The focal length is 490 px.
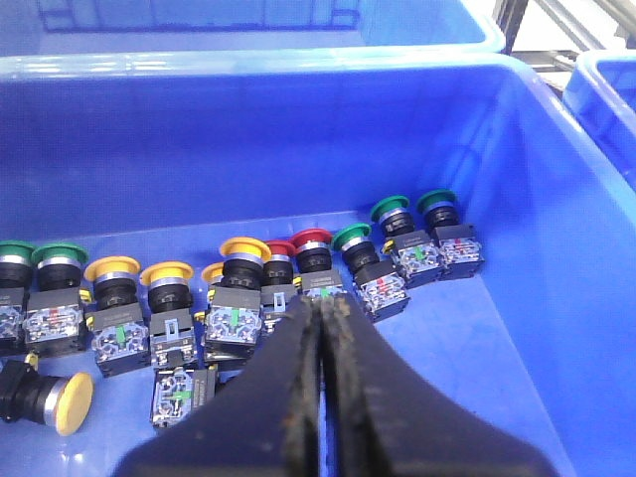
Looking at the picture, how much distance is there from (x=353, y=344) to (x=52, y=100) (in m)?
0.292

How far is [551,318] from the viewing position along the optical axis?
34.7 centimetres

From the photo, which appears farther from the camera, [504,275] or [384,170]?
[384,170]

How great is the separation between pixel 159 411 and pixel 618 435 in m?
0.284

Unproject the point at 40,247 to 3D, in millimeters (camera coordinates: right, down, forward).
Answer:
(-203, 23, 358)

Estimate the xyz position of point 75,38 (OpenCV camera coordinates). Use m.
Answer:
(-0.292, -0.213, 0.588)

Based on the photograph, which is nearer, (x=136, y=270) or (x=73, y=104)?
(x=73, y=104)

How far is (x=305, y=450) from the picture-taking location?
6.7 centimetres

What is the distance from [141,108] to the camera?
1.060 ft

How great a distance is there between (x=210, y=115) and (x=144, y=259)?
0.141 m

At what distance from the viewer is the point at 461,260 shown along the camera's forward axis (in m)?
0.405

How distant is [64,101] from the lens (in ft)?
1.007

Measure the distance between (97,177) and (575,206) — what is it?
1.083 feet

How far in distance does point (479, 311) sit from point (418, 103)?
0.585 feet

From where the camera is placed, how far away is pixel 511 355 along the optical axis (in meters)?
0.386

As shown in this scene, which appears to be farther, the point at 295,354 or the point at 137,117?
the point at 137,117

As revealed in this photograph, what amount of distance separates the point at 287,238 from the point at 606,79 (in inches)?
11.52

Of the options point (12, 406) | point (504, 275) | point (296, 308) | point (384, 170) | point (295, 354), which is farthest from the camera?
point (384, 170)

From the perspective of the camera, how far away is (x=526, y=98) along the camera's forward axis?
1.147 ft

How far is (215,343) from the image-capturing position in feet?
1.043

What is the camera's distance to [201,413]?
6.5 centimetres

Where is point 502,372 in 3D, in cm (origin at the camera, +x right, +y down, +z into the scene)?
(14.1, 12.0, 37.6)

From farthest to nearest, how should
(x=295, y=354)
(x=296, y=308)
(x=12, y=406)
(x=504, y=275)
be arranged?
(x=504, y=275), (x=12, y=406), (x=296, y=308), (x=295, y=354)
